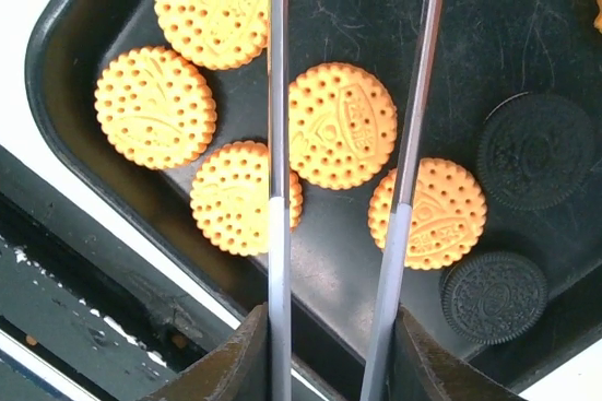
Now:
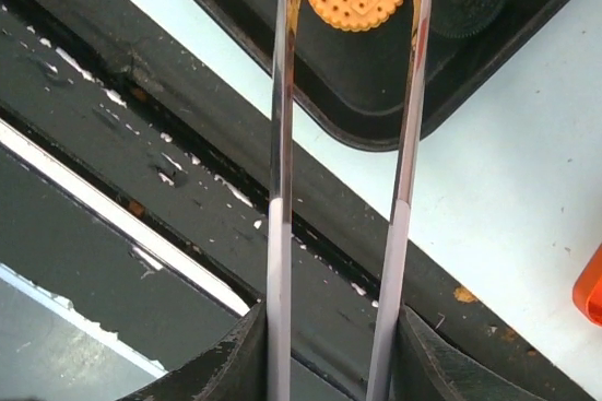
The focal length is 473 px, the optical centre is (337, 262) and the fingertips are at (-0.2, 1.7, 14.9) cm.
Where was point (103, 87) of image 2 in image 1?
[145, 350]
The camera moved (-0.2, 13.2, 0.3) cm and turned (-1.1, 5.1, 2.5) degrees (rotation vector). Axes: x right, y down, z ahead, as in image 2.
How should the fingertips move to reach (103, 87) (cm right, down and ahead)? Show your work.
In image 1: (145, 350)
Lens distortion: small
Corrected for the turn = (145, 350) rotated by (1.1, -5.1, -2.5) degrees = (99, 354)
Parallax in y = 354 − 87 = 267 px
Pixels from centre = 354 − 262 = 92 px
Depth = (focal length × move down − pixels from centre × move ahead) ÷ parallax = (473 × 13.2 − 92 × 0.3) ÷ 267 = (6243.6 − 27.6) ÷ 267 = 6216 ÷ 267 = 23.3 cm
Right of the camera ≈ -11.7 cm
Down from the camera ≈ -8.7 cm
Offset = (right, down, depth) − fingertips = (-11.7, -8.7, 23.3) − (-0.2, 1.7, 14.9) = (-11.5, -10.4, 8.4) cm
Between the fingers? no
